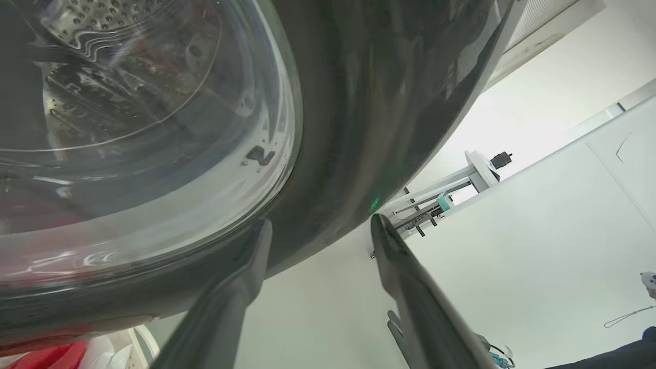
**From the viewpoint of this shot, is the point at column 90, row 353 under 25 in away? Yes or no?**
Yes.

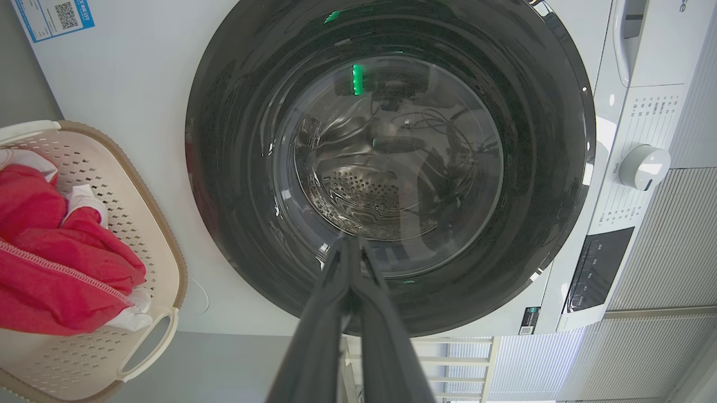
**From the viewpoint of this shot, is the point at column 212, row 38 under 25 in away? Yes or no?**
Yes.

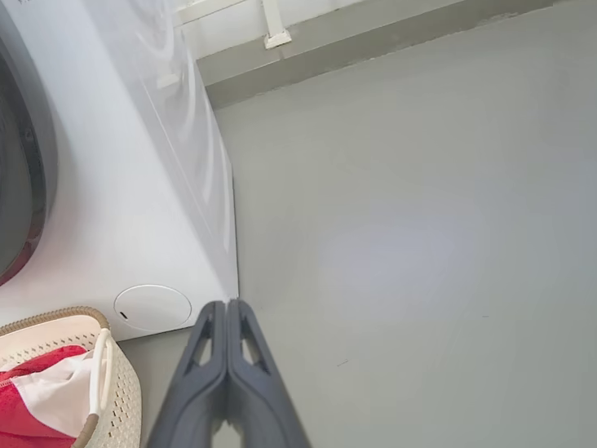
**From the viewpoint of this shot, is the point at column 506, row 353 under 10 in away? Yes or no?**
No.

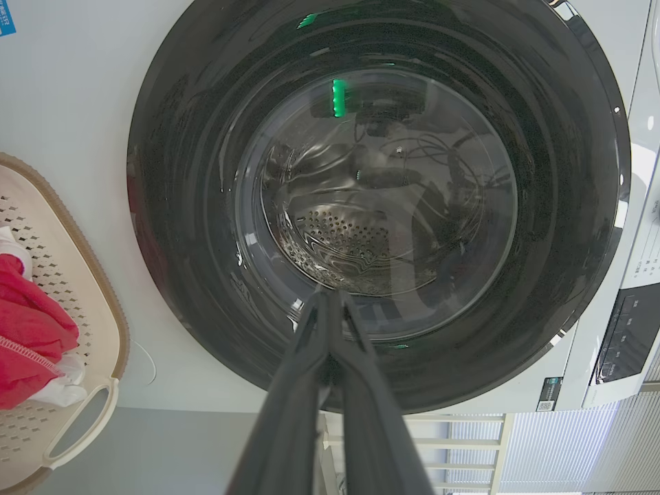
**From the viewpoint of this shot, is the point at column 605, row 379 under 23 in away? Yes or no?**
Yes.

